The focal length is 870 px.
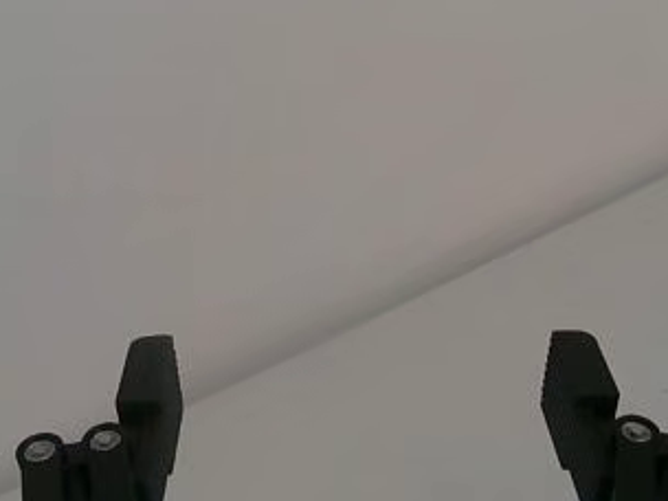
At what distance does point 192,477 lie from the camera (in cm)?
38.2

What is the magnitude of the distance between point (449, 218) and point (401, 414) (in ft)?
0.377

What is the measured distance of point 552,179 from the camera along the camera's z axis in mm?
475

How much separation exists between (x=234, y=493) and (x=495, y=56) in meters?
0.239

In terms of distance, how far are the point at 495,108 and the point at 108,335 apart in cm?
21.8

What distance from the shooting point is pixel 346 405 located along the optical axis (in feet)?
1.320

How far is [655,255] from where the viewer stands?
1.409 ft

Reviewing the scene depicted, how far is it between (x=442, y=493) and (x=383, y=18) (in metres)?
0.205

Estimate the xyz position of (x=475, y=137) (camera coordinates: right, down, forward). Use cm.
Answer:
(7.1, -5.7, 43.7)

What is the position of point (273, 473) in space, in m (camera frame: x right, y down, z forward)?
(-0.026, 0.096, 0.372)

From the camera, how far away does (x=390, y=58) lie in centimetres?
39.6

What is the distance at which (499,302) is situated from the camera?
1.427ft

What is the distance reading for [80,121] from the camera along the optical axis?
34.9 cm

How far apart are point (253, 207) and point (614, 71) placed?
0.215 metres

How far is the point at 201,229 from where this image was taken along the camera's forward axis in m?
0.389

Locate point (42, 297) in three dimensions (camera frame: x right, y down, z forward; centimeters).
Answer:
(-12.6, 2.1, 37.5)

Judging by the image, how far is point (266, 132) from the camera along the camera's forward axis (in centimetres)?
38.4

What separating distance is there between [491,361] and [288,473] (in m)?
0.107
